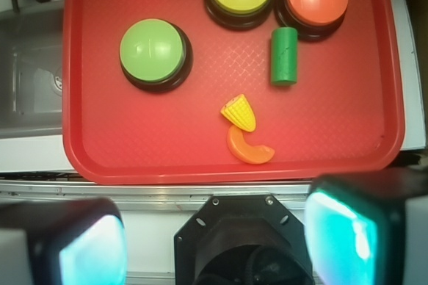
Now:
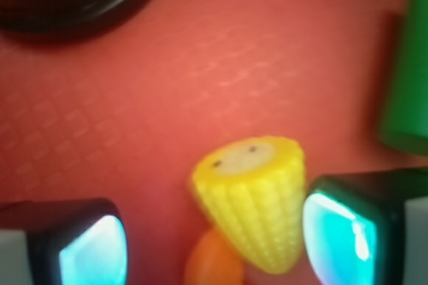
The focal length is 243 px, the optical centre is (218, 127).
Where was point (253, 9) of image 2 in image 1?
[223, 56]
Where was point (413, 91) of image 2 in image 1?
[275, 66]
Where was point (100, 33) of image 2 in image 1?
[181, 81]
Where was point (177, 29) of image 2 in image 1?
[202, 71]
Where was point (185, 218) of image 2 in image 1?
[223, 125]
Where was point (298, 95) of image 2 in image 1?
[246, 78]
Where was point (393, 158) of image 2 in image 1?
[286, 87]
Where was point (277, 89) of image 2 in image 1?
[238, 79]
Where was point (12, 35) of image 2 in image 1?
[155, 90]
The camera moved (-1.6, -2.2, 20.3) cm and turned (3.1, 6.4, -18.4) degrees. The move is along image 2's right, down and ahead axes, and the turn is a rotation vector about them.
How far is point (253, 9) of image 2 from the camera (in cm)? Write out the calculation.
In image 1: (223, 56)
Lens distortion: small
Without the rotation = (223, 56) rotated by (-3.1, -6.4, 18.4) degrees = (216, 71)
Shift in y = 71 - 9 = 62 px
Pixels from centre = 71 - 127 = -56 px
Depth = (focal length * move down - pixels from centre * move ahead) / shift = (243 * (-2.2) - (-56) * 20.3) / 62 = (-534.6 - (-1136.8)) / 62 = 602.2 / 62 = 9.7 cm
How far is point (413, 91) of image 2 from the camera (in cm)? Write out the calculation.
In image 1: (275, 66)
Lens distortion: too large to triangulate
Estimated depth: about 7.7 cm
